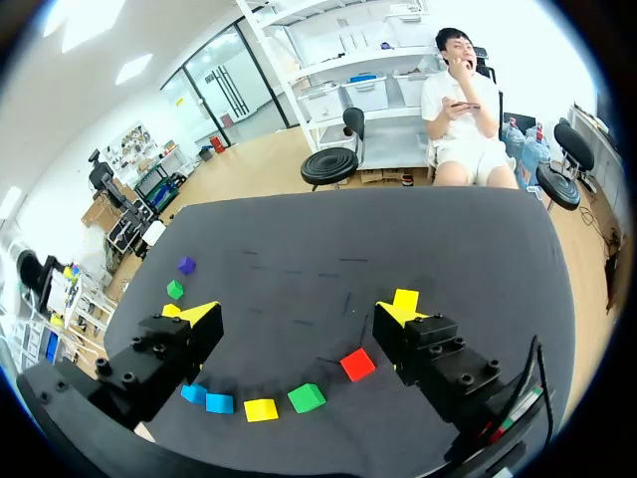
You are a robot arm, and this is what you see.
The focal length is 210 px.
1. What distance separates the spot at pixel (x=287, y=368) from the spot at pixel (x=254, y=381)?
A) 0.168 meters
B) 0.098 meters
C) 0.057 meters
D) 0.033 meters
C
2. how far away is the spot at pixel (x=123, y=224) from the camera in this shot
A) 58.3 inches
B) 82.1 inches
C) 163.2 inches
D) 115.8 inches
D
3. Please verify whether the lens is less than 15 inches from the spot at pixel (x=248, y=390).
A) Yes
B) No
A
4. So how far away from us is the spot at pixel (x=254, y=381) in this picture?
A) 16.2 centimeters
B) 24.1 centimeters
B
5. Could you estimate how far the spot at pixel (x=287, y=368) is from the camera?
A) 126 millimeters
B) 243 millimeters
B
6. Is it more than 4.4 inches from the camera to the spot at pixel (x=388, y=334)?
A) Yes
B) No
B
